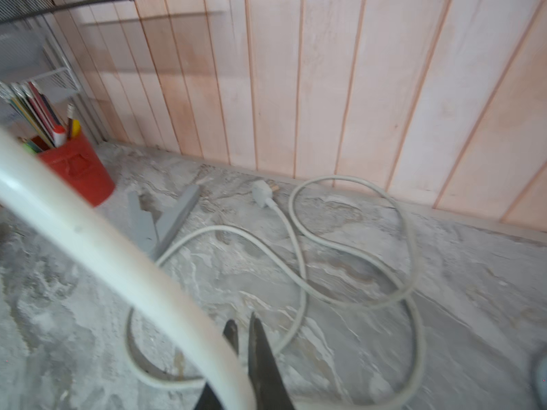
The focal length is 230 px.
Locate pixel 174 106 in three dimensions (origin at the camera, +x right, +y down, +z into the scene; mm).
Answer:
(-202, -188, 441)

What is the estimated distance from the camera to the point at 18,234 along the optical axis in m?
0.347

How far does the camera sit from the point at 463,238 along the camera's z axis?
309 mm

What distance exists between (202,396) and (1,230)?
56.0 cm

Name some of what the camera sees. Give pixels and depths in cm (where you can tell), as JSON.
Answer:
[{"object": "cord", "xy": [187, 236]}, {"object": "white plug", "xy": [261, 194], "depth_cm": 34.8}]

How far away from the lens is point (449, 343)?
0.231 meters

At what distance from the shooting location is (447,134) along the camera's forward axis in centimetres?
30.9

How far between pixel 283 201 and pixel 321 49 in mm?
198

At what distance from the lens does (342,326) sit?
0.796ft

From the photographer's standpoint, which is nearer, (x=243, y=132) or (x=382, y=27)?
(x=382, y=27)

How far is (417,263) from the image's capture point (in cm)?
28.5

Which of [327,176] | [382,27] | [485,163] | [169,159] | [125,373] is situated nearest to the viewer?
[125,373]

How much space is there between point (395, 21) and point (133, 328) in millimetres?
428

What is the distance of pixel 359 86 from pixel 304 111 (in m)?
0.079

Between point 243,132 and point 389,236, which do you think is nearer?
point 389,236

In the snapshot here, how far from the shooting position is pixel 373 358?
223mm

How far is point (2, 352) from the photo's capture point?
0.742 ft

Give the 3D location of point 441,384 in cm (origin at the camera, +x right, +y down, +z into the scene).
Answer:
(13.7, 13.8, 21.1)
